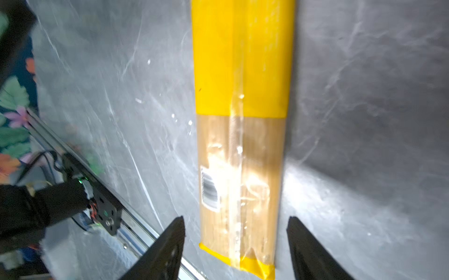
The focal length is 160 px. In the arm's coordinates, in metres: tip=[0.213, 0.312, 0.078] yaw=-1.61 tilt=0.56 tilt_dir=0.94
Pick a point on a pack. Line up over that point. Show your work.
Pack: at (240, 97)
Spot straight below the gripper: (257, 190)
Gap right in the image ≈ -0.015 m
Gap up in the image ≈ 0.072 m
Image right, in the arm's axes = (cos(yaw), sin(yaw)) = (cos(-1.61), sin(-1.61)) = (-0.039, -0.999)
Image up, in the arm's axes = (-sin(yaw), cos(yaw)) = (0.999, -0.039)
Move = gap right × image right + gap up × image up = -0.015 × (-0.039, -0.999) + 0.072 × (0.999, -0.039) = (0.073, 0.012) m
Goal = tip + move = (0.213, 0.312) + (0.073, 0.012) = (0.286, 0.324) m
Distance to move = √(0.073² + 0.012²) = 0.074 m
Lined up to begin with (within 0.02 m)? 0.074 ≥ 0.02, so no
